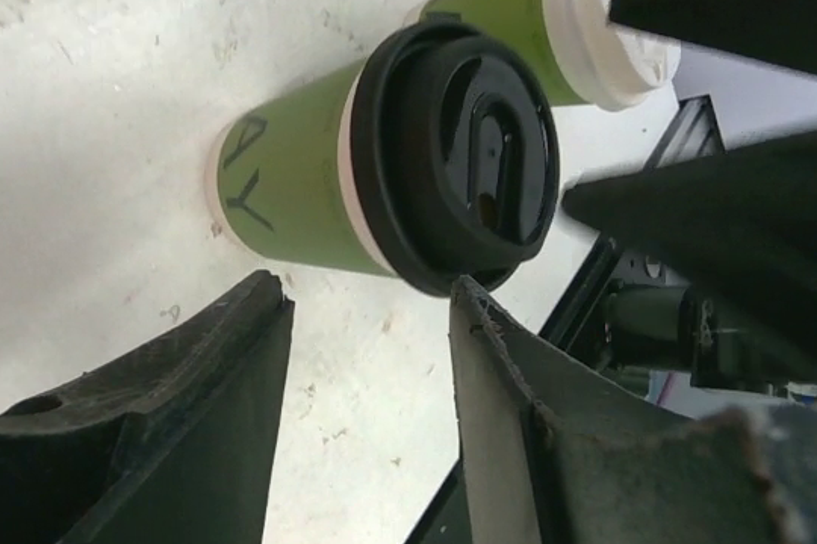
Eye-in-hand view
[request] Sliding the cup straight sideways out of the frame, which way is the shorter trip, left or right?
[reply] right
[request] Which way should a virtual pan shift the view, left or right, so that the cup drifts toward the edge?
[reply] left
